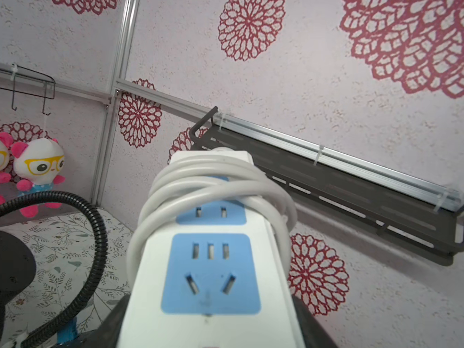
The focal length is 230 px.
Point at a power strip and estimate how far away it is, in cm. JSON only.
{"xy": [212, 333], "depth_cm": 6.8}
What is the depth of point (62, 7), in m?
0.633
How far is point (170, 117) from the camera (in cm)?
71.1
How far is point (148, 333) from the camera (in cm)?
6.7
